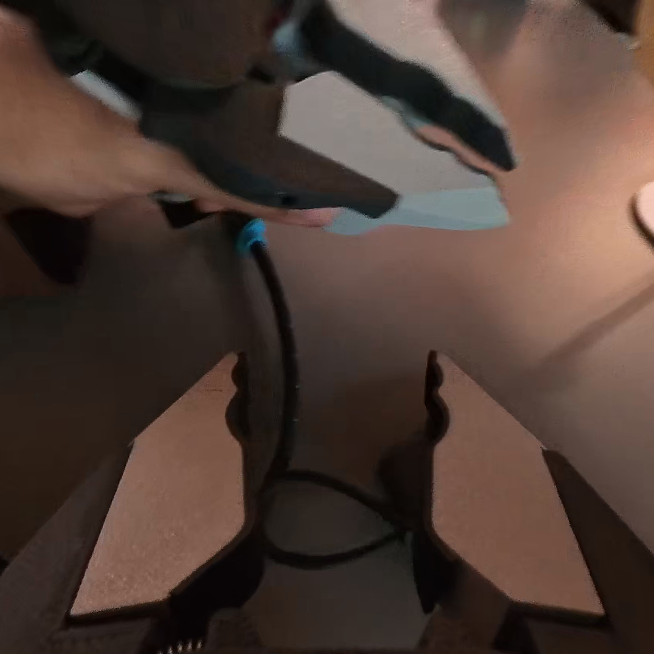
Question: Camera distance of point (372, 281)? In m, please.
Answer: Maybe 0.223 metres.

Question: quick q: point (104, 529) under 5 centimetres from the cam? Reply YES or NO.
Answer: NO

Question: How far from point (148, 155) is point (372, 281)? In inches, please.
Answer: Just about 4.7 inches.

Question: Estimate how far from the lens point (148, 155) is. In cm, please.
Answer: About 13.4 centimetres.

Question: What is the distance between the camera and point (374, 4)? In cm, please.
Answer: 14.4 centimetres.

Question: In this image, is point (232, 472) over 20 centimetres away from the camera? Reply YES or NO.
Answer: NO

